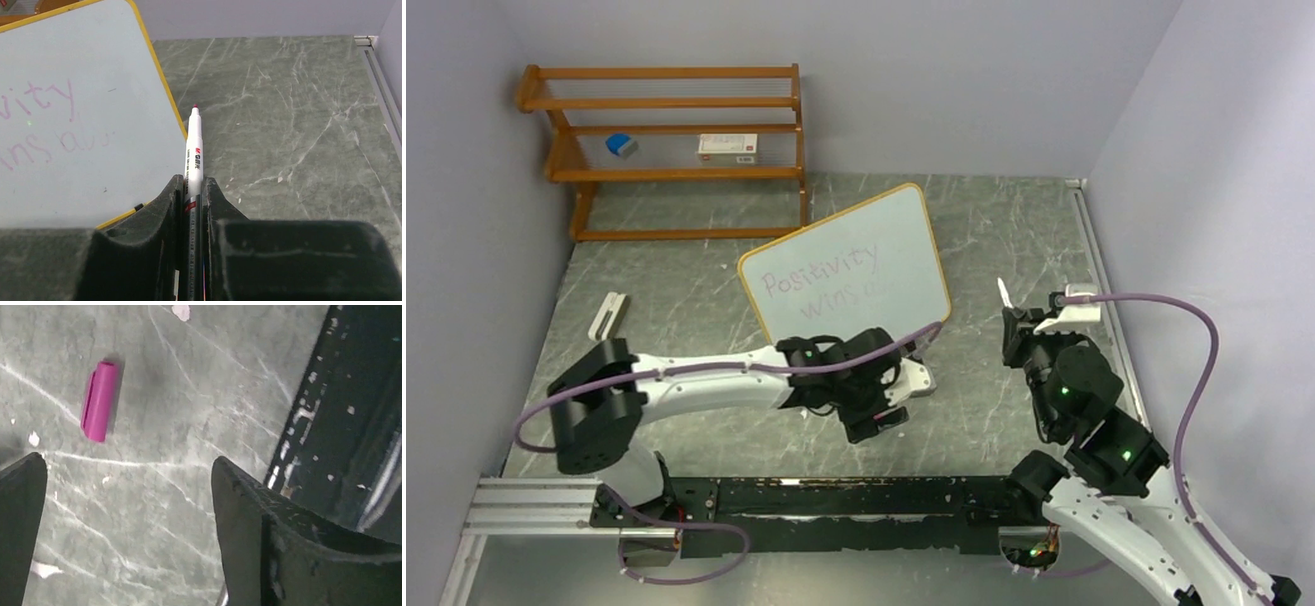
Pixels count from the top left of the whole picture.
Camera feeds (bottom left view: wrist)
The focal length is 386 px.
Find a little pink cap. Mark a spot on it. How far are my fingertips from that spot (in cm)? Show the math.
Where the fingertips would meet: at (128, 460), depth ~ 14.9 cm
Little pink cap: at (98, 401), depth ~ 20.1 cm
Ahead = object depth - fingertip depth = 20.1 - 14.9 = 5.2 cm
Right of the fingertips ~ -1.8 cm
Down from the fingertips ~ -2.5 cm
Total distance = sqrt(ahead**2 + right**2 + down**2) = sqrt(5.2**2 + (-1.8)**2 + (-2.5)**2) = 6.0 cm
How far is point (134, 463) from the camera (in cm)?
21.9
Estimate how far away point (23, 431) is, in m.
0.213
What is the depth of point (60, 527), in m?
0.231
